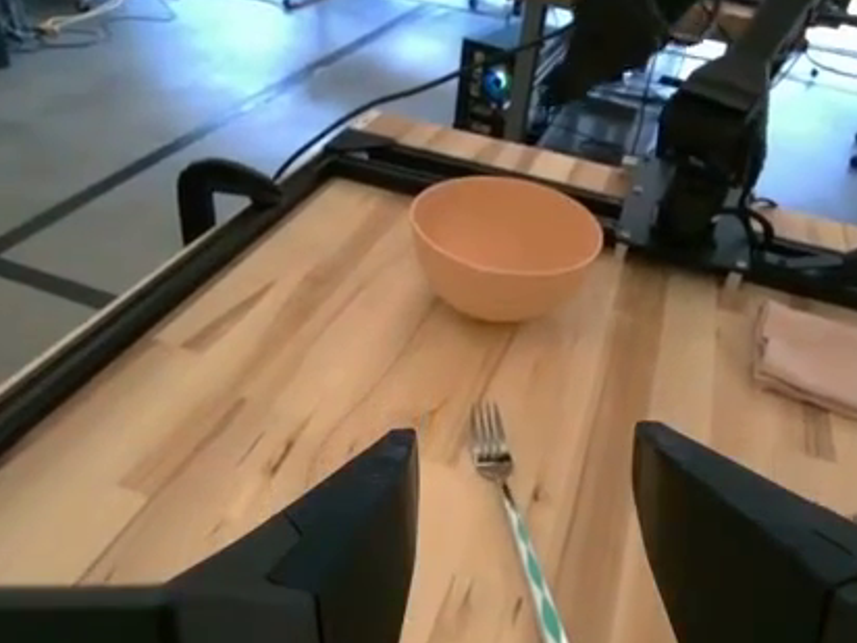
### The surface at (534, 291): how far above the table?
5.5 centimeters

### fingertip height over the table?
24.5 centimeters

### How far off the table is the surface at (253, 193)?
2.4 centimeters

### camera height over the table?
32.8 centimeters

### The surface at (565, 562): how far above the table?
0.0 centimeters

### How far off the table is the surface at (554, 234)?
4.8 centimeters

